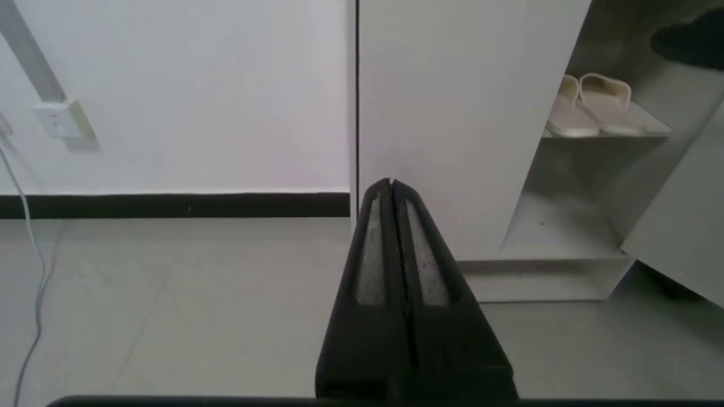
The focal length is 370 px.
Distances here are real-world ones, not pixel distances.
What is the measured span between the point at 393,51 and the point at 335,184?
1.661 feet

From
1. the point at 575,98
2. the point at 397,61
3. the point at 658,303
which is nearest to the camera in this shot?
the point at 397,61

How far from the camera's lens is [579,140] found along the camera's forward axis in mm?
821

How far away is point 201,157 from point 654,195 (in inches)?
34.64

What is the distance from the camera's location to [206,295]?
2.545 feet

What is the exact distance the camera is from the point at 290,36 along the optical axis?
67.3 cm

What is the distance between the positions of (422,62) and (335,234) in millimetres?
547

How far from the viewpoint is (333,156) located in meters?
0.84

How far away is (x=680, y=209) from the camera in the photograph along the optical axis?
22.34 inches

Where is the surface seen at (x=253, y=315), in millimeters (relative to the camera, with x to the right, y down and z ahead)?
(-215, 215, 742)

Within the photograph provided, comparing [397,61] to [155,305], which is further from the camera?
[155,305]

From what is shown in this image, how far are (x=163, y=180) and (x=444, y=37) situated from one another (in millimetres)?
737

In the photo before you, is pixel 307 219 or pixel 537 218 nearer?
pixel 537 218

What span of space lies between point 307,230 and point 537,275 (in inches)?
20.99

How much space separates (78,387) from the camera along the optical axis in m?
0.62

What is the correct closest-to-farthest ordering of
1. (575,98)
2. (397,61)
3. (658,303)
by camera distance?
(397,61)
(575,98)
(658,303)

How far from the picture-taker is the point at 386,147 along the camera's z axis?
19.51 inches

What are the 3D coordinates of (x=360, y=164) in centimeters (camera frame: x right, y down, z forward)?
(-0.1, -6.1, 50.5)

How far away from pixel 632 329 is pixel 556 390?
0.23m

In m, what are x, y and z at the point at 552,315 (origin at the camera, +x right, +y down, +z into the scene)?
(0.390, 0.217, 0.750)

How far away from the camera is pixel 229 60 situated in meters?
0.70

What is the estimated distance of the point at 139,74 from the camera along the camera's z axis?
71.0 cm

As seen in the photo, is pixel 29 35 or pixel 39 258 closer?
pixel 29 35
